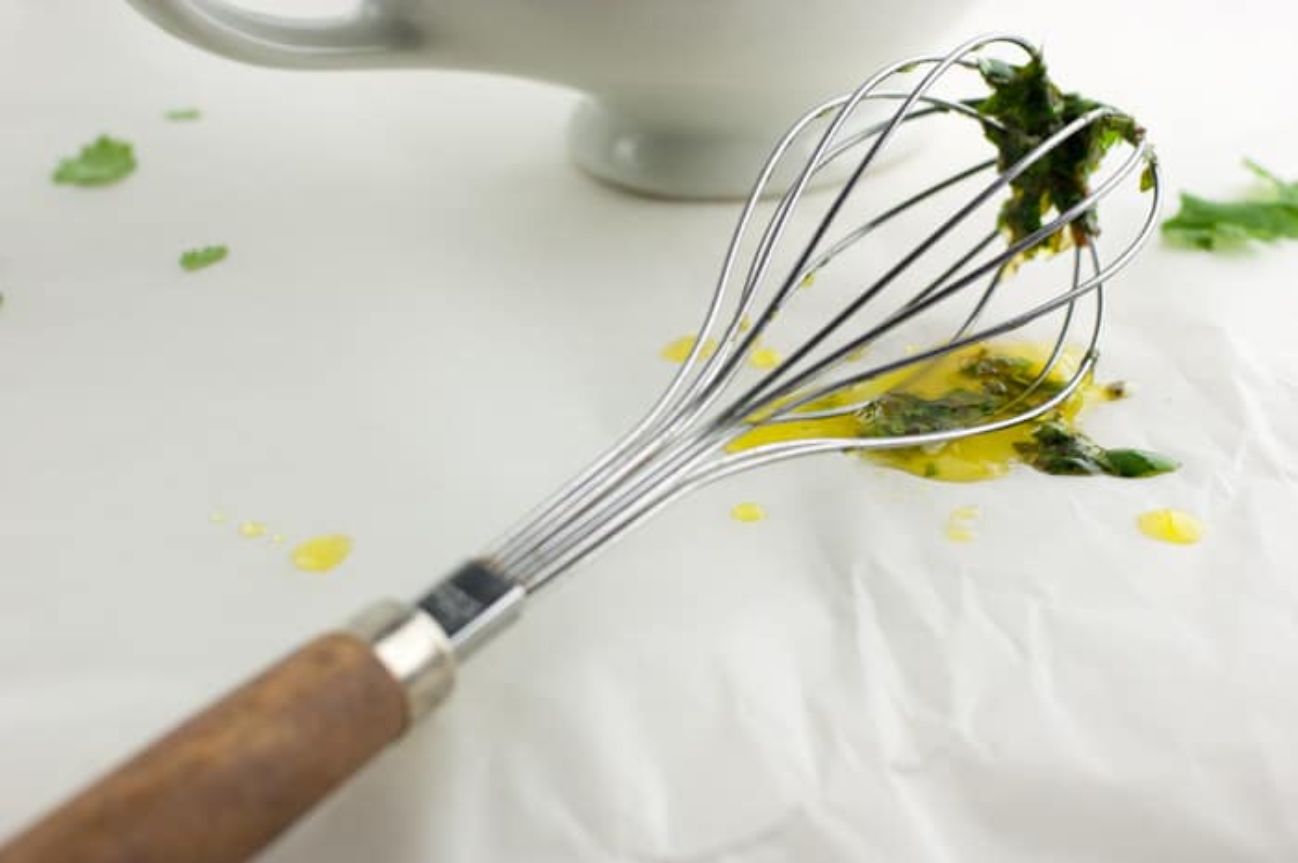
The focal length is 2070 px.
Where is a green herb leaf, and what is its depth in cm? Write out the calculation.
Location: (1059, 166)
Opposite edges: (1024, 64), (1076, 244)
Apparent size = √((1076 − 1024)² + (244 − 64)²) = 187 px
Real size ≈ 3.4 cm
Distance from the camera = focal length × real size / apparent size = 2070 × 3.4 / 187 = 37.6 cm
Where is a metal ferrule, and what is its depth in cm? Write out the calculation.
Location: (408, 652)
Opposite edges: (377, 604), (442, 698)
Apparent size = √((442 − 377)² + (698 − 604)²) = 114 px
Real size ≈ 1.6 cm
Distance from the camera = focal length × real size / apparent size = 2070 × 1.6 / 114 = 29.1 cm
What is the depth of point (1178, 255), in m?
0.423
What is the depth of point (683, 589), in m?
0.336
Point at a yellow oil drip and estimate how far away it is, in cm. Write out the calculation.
Location: (935, 385)
Opposite edges: (727, 448), (1102, 396)
Apparent size = √((1102 − 727)² + (448 − 396)²) = 379 px
Real size ≈ 6.6 cm
Distance from the camera = focal length × real size / apparent size = 2070 × 6.6 / 379 = 36.0 cm
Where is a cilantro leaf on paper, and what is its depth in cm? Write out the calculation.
Location: (1087, 455)
Opposite edges: (1015, 444), (1176, 468)
Apparent size = √((1176 − 1015)² + (468 − 444)²) = 163 px
Real size ≈ 2.8 cm
Distance from the camera = focal length × real size / apparent size = 2070 × 2.8 / 163 = 35.6 cm
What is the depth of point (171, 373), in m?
0.388
